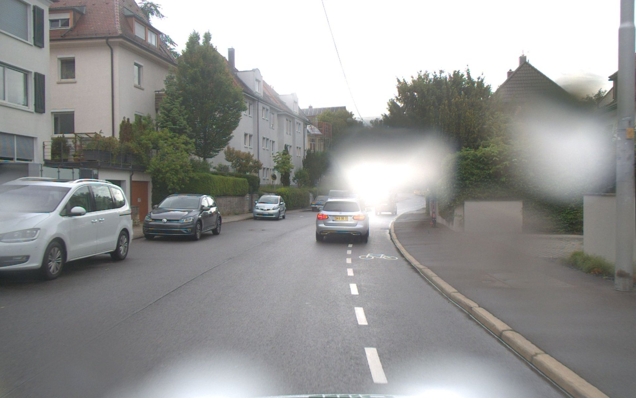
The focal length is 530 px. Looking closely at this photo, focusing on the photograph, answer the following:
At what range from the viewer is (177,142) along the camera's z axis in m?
31.1

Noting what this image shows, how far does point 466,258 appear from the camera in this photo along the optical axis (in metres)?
12.4

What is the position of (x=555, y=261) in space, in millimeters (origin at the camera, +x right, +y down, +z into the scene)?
(4825, 1293, 11097)

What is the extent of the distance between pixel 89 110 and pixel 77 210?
24200 mm

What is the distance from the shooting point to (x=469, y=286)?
8.54 metres

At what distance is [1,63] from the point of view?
2248 centimetres

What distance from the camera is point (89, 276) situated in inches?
363

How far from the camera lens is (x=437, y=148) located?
28649 millimetres

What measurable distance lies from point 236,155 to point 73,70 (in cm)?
1288

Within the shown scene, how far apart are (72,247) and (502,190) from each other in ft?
54.7

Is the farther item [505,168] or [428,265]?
[505,168]

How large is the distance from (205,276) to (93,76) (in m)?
25.8

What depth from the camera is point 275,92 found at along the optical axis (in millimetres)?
66490

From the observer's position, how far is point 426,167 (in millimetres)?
32149

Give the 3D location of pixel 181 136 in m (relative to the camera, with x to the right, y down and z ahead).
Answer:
(-8.37, -3.30, 31.50)

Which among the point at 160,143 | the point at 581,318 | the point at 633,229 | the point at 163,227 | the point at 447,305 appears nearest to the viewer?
the point at 581,318

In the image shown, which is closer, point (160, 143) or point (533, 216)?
point (533, 216)

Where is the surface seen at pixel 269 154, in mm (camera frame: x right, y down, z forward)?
(-5455, -3966, 53840)

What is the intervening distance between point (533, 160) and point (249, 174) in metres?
24.9

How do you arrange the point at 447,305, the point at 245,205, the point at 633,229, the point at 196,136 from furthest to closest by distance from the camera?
the point at 245,205 → the point at 196,136 → the point at 633,229 → the point at 447,305

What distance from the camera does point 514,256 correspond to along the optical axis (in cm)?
1221

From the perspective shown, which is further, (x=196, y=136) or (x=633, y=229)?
(x=196, y=136)

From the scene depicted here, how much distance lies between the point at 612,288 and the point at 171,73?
29101 millimetres
